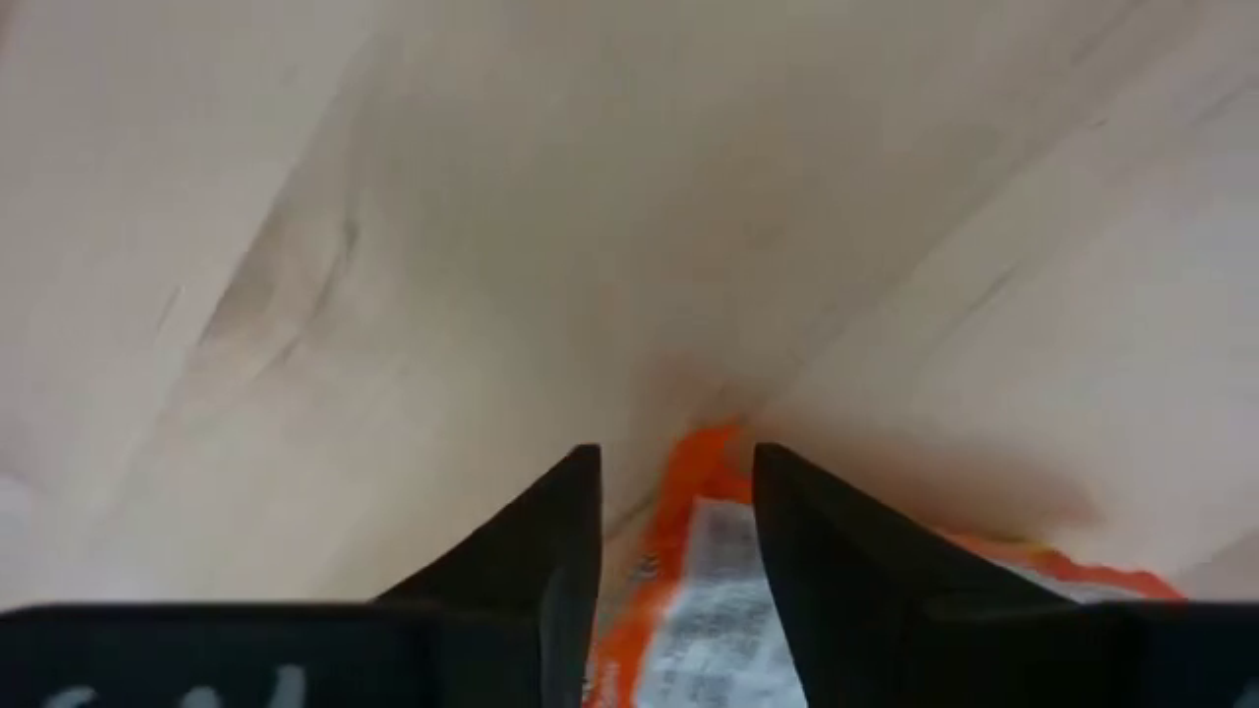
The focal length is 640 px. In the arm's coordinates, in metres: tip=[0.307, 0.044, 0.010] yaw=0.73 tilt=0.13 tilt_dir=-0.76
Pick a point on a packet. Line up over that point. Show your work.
Packet: pixel (699, 561)
Spot straight below the gripper: (679, 409)
Error right in the image ≈ 0.004 m
Error up in the image ≈ -0.024 m
Image right, in the arm's axes = (cos(yaw), sin(yaw)) = (cos(0.73), sin(0.73)) = (0.745, 0.667)
Image up, in the arm's axes = (-sin(yaw), cos(yaw)) = (-0.667, 0.745)
Move = error right * image right + error up * image up = 0.004 * (0.745, 0.667) + (-0.024) * (-0.667, 0.745) = (0.019, -0.015) m
Goal = tip + move = (0.307, 0.044) + (0.019, -0.015) = (0.326, 0.029) m
Length of the move = sqrt(0.019^2 + (-0.015)^2) = 0.024 m
Lined up before the move (within 0.02 m)? 0.024 >= 0.02, so no
